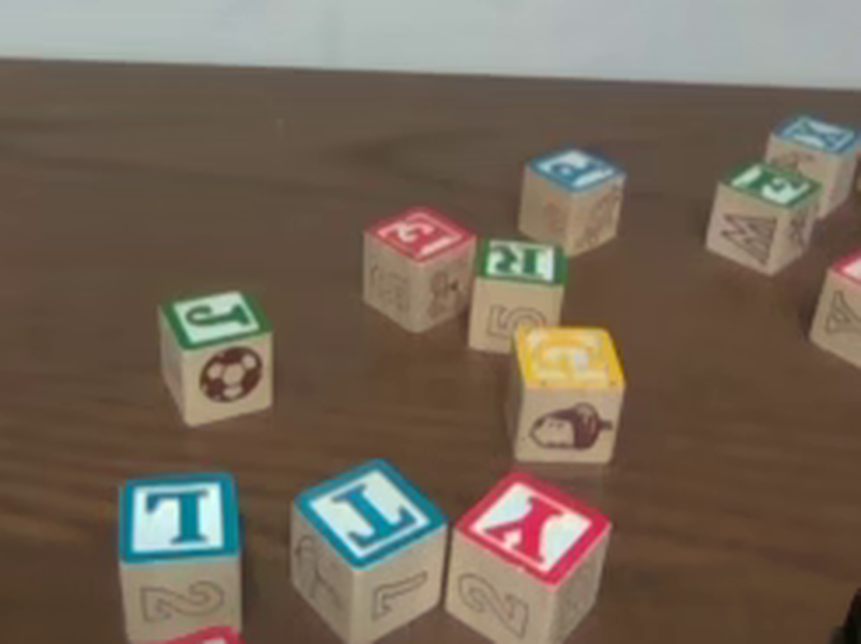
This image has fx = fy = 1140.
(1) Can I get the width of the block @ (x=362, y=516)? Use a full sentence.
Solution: To fit around the block @ (x=362, y=516), the fingers should spread 44 millimetres.
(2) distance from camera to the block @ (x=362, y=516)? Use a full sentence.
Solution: The camera is separated from the block @ (x=362, y=516) by 294 millimetres.
